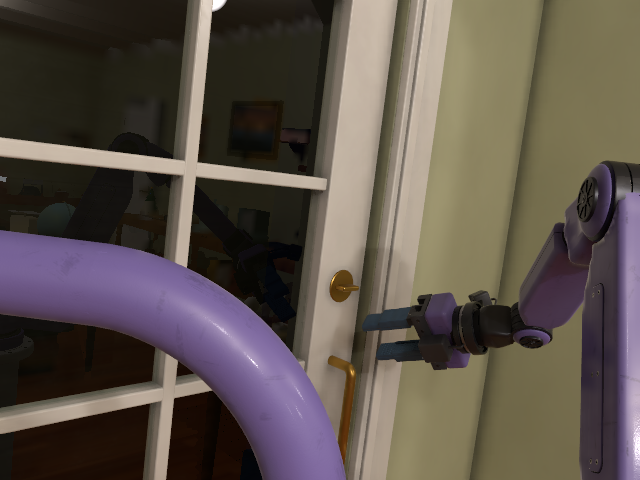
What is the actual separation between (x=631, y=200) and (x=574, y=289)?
187mm

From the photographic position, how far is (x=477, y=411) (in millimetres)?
1248

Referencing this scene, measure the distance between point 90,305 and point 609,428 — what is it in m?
0.376

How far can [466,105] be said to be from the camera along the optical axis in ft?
3.378

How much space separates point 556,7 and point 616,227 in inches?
34.25

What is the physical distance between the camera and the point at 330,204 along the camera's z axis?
2.798 ft

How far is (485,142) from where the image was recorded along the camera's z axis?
1.095 m

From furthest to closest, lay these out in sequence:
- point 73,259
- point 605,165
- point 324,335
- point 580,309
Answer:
1. point 580,309
2. point 324,335
3. point 605,165
4. point 73,259

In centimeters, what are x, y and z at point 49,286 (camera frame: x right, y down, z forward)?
(-9.7, 1.7, 20.6)

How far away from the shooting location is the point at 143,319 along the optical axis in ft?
0.677

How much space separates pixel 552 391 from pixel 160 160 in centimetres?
90.1

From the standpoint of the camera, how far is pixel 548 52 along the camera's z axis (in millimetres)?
1161

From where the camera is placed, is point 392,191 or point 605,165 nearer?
point 605,165

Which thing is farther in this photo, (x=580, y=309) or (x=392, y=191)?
(x=580, y=309)

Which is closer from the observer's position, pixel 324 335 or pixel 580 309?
pixel 324 335

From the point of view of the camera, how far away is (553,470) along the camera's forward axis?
114.4 centimetres

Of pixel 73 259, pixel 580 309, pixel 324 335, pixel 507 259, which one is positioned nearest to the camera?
pixel 73 259

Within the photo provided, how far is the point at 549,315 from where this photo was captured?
66.5 centimetres

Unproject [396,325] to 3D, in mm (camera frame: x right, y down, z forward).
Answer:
(106, 118, 794)

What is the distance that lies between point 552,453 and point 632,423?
32.94 inches

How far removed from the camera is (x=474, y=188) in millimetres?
1093

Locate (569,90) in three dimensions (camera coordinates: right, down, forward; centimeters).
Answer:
(49.0, -29.4, 113.1)

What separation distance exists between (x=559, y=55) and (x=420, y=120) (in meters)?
0.430
